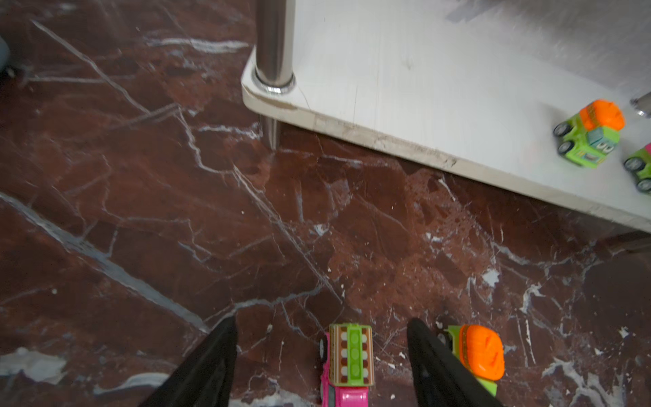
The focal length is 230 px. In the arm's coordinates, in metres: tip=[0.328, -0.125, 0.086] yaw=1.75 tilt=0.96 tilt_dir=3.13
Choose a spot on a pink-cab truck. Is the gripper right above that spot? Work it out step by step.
Pink-cab truck: pixel (347, 342)
Where the gripper would land: (293, 332)
Gap right in the picture ≈ 0.029 m
Gap up in the picture ≈ -0.005 m
Picture right, in the arm's axes = (cos(yaw), sin(yaw)) = (cos(1.75), sin(1.75)) = (-0.178, 0.984)
Picture up, in the arm's axes = (-sin(yaw), cos(yaw)) = (-0.984, -0.178)
Move = gap right × picture right + gap up × picture up = 0.029 × (-0.178, 0.984) + (-0.005) × (-0.984, -0.178) = (0.000, 0.029) m
Goal = tip + move = (0.328, -0.125) + (0.000, 0.029) = (0.328, -0.096) m
Length of the move = √(0.000² + 0.029²) = 0.029 m
Lined up (within 0.02 m)? 0.029 ≥ 0.02, so no
